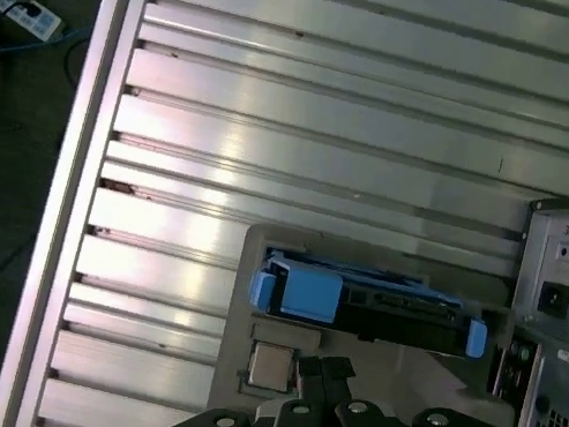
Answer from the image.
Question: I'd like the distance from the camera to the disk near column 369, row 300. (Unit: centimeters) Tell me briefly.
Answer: Estimated at 22.3 cm.

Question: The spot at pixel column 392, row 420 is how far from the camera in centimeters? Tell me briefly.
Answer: Depth: 10.9 cm.

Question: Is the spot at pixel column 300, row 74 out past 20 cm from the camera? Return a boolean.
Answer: true

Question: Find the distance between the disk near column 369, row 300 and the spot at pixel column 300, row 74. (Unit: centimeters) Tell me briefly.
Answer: Somewhere around 22.6 cm.

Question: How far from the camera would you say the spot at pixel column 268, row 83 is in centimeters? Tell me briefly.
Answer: I'd estimate 38.1 cm.

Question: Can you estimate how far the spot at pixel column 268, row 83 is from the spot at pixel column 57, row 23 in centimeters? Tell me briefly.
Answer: About 106.5 cm.

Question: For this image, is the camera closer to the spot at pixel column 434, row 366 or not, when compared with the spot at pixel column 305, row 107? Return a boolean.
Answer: true

